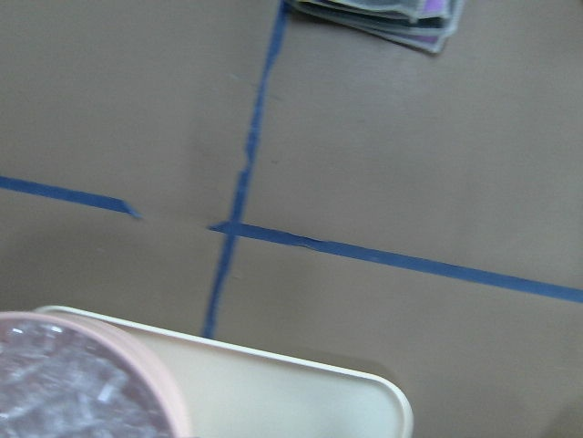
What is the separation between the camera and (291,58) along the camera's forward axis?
1.103 feet

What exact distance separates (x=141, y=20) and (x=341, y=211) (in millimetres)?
224

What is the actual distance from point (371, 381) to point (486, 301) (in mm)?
109

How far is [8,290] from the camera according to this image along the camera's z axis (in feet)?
1.113

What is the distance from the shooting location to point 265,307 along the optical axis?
13.08 inches

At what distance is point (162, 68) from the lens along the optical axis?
340 millimetres

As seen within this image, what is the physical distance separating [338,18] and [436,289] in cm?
22.6

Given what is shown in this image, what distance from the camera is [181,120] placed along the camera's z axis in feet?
1.109

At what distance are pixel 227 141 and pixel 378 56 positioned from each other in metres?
0.138

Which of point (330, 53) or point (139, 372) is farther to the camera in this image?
point (330, 53)

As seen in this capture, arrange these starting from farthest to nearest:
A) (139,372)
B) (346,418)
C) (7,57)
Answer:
1. (7,57)
2. (346,418)
3. (139,372)

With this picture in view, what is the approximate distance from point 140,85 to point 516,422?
39.7cm

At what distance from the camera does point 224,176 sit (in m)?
0.336

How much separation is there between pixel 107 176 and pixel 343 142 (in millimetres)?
191

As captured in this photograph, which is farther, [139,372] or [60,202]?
[60,202]

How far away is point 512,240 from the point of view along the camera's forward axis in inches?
12.87

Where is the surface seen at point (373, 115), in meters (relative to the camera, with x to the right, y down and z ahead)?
(0.063, -0.081, 0.333)

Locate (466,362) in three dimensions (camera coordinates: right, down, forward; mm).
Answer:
(135, 112, 326)

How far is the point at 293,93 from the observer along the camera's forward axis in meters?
0.335

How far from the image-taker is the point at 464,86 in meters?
0.331

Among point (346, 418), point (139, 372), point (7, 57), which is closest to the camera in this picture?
point (139, 372)

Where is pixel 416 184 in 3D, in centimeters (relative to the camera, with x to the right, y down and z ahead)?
(9.7, -2.6, 33.0)
